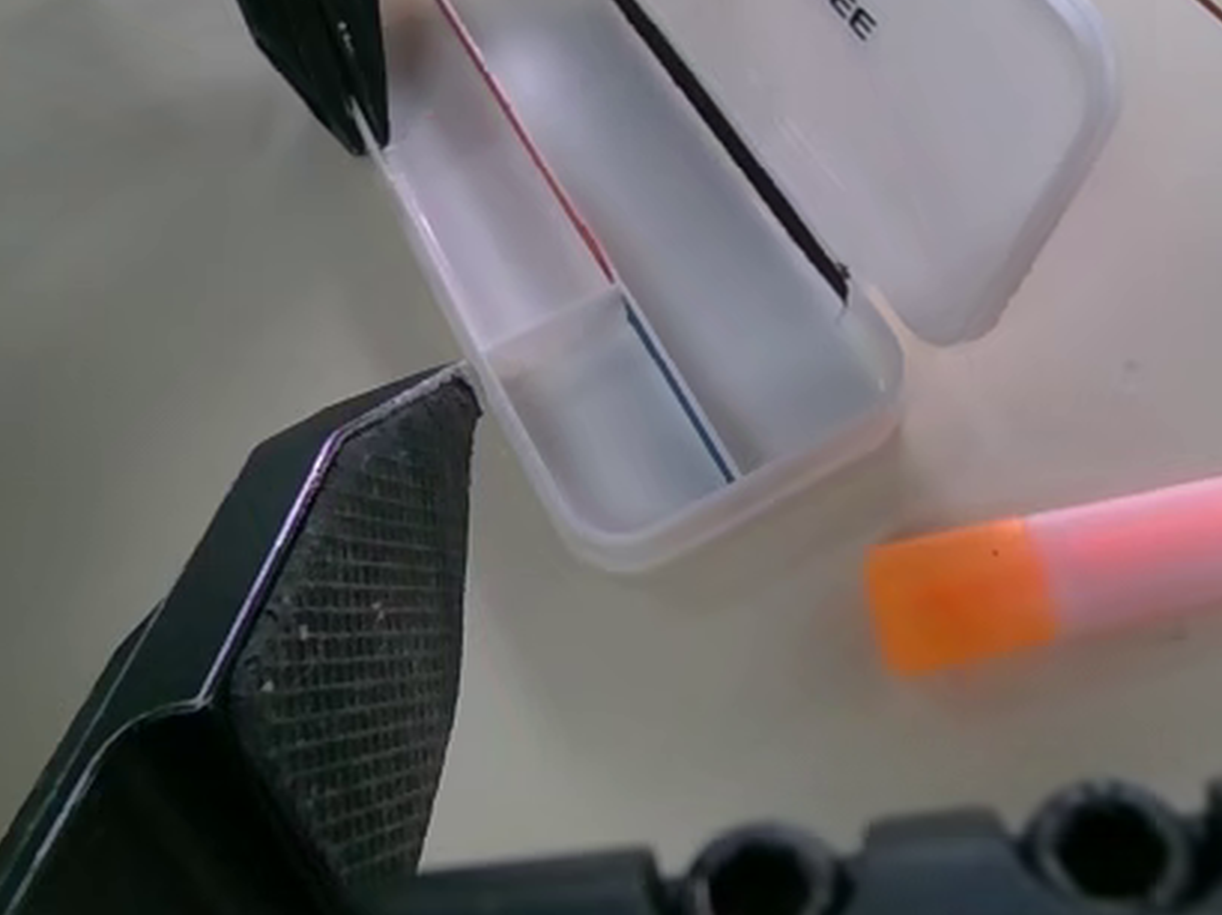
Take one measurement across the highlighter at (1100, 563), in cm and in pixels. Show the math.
Physical span ≈ 2.7 cm
Edge pixels: (1088, 505), (1115, 628)
Span in the image = sqrt((1115 - 1088)^2 + (628 - 505)^2) = 126 px
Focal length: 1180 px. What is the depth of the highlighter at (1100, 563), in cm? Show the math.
Depth = focal length * physical span / span in the image = 1180 * 2.7 / 126 = 25.3 cm
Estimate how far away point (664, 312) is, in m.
0.293
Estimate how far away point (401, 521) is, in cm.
8.5
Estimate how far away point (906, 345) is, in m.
0.293
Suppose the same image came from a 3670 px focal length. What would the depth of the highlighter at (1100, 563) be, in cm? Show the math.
Depth = focal length * physical span / span in the image = 3670 * 2.7 / 126 = 78.6 cm
